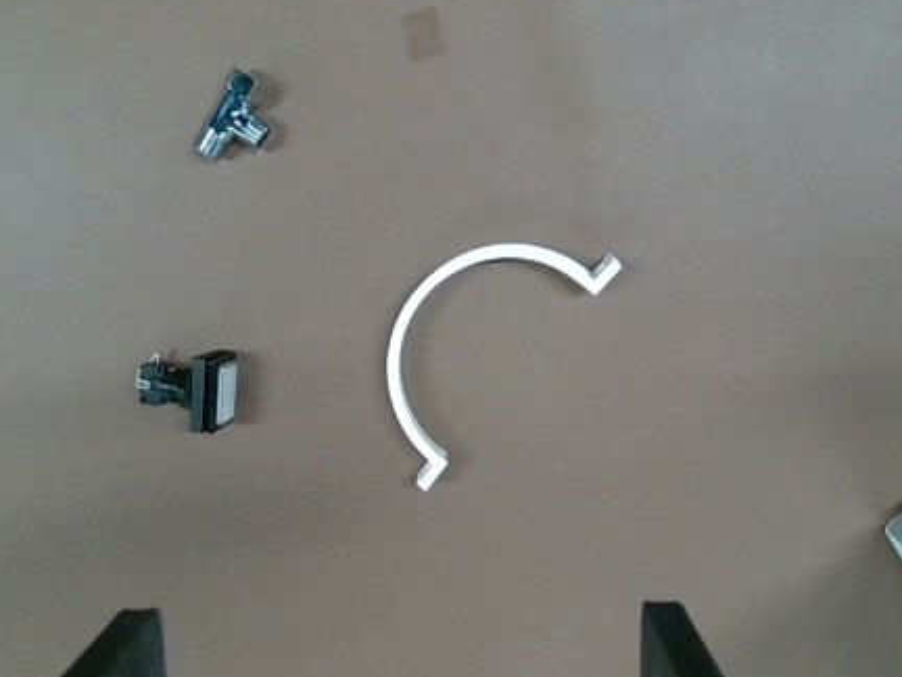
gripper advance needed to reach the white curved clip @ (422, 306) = 38.0 centimeters
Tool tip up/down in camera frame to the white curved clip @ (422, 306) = Up
